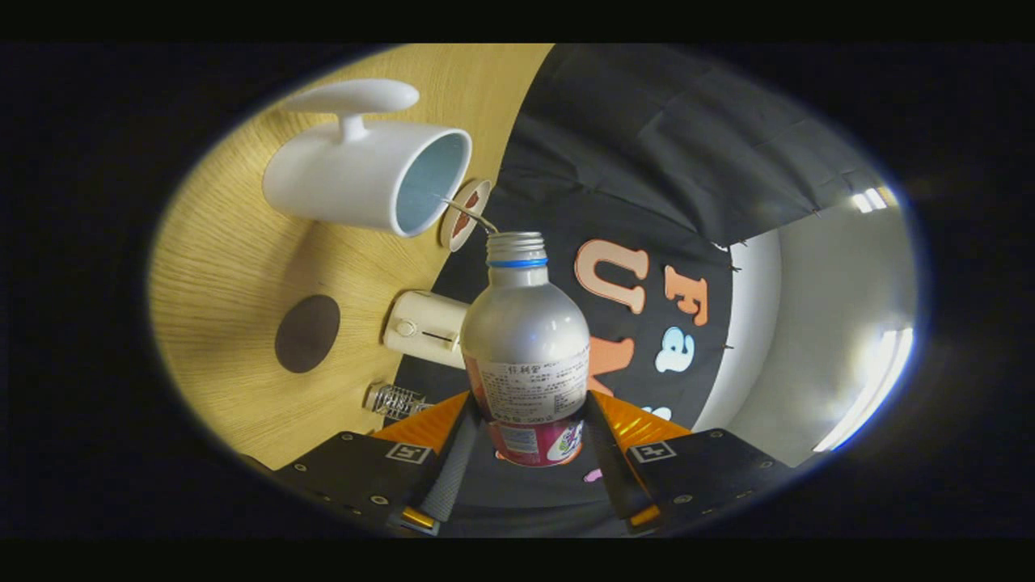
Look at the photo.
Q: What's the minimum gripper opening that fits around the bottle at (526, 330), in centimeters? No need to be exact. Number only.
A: 6
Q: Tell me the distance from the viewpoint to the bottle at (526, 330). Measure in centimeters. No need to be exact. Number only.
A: 10
